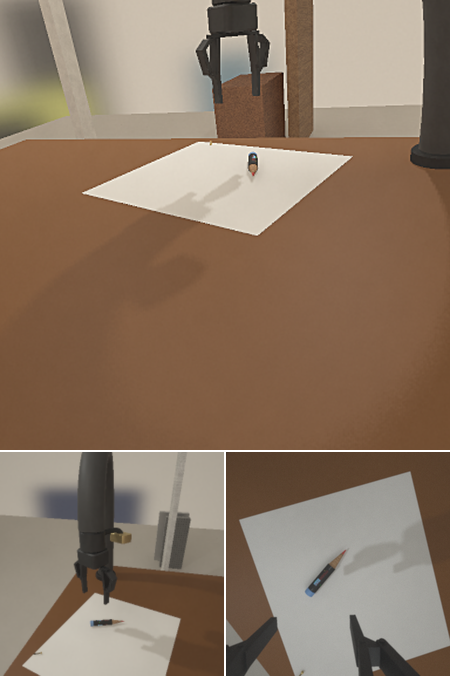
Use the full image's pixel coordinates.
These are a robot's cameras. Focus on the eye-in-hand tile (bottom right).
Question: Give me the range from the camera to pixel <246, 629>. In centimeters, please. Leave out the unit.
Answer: 27.4

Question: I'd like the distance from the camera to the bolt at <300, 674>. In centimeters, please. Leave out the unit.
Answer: 28.2

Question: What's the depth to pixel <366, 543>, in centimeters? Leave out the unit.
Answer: 27.0

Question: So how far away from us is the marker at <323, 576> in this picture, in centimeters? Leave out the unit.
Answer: 25.4

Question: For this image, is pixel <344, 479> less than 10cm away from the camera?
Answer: No.

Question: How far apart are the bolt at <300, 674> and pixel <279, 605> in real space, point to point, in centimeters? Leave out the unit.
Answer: 14.7

